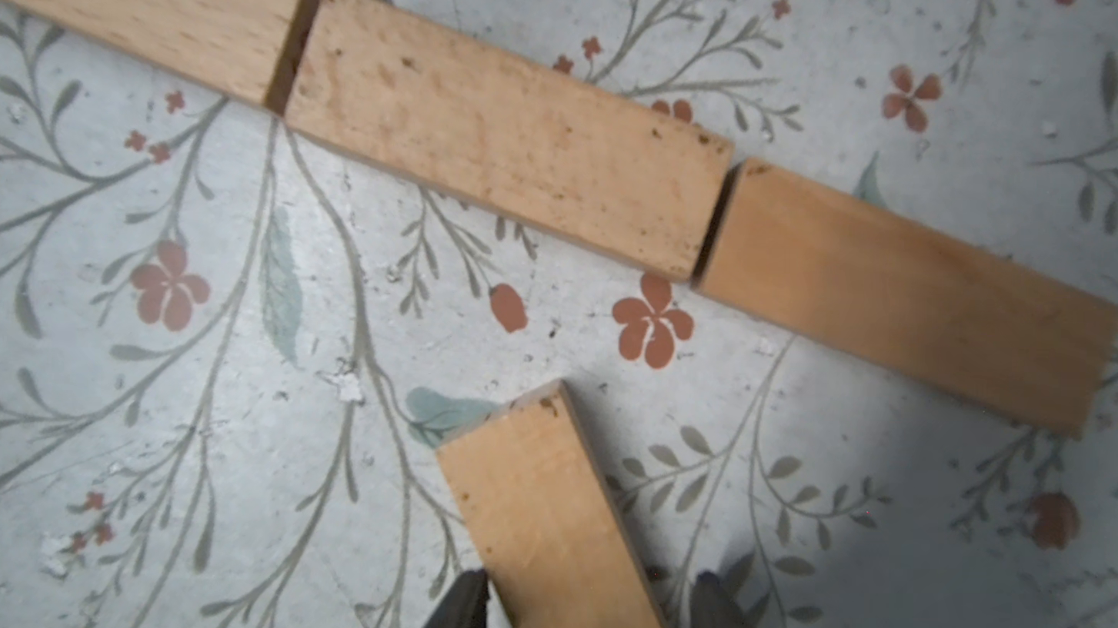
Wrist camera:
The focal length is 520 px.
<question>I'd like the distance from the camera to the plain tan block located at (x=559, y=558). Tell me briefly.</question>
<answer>92 millimetres.</answer>
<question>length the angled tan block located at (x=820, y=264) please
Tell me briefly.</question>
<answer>Around 76 millimetres, longest side.</answer>
